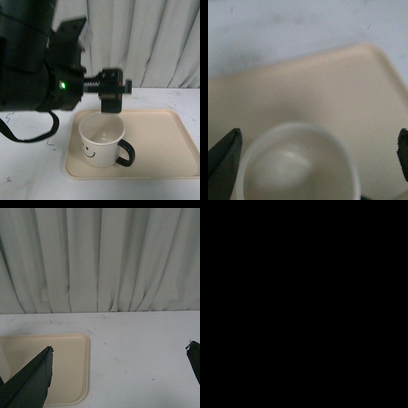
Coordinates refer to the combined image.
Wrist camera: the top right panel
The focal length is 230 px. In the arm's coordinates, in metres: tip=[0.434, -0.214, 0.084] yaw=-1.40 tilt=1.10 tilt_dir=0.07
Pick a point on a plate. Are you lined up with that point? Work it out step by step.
Plate: at (340, 84)
Where the gripper would land if lowered vertically: (267, 183)
Offset right in the picture ≈ 0.094 m
Offset up in the picture ≈ 0.134 m
Picture right, in the arm's axes = (cos(yaw), sin(yaw)) = (cos(-1.40), sin(-1.40)) = (0.170, -0.985)
Picture up, in the arm's axes = (-sin(yaw), cos(yaw)) = (0.985, 0.170)
Move = offset right · picture right + offset up · picture up = 0.094 · (0.170, -0.985) + 0.134 · (0.985, 0.170) = (0.148, -0.070) m
Goal = tip + move = (0.434, -0.214) + (0.148, -0.070) = (0.582, -0.284) m
Length of the move = √(0.148² + (-0.070)²) = 0.164 m
Lined up (within 0.02 m)? 0.164 ≥ 0.02, so no
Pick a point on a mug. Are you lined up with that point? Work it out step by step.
Mug: at (298, 170)
Where the gripper would land if lowered vertically: (267, 183)
Offset right in the picture ≈ 0.033 m
Offset up in the picture ≈ 0.016 m
Picture right, in the arm's axes = (cos(yaw), sin(yaw)) = (cos(-1.40), sin(-1.40)) = (0.170, -0.985)
Picture up, in the arm's axes = (-sin(yaw), cos(yaw)) = (0.985, 0.170)
Move = offset right · picture right + offset up · picture up = 0.033 · (0.170, -0.985) + 0.016 · (0.985, 0.170) = (0.021, -0.030) m
Goal = tip + move = (0.434, -0.214) + (0.021, -0.030) = (0.455, -0.244) m
Length of the move = √(0.021² + (-0.030)²) = 0.037 m
Lined up (within 0.02 m)? 0.037 ≥ 0.02, so no
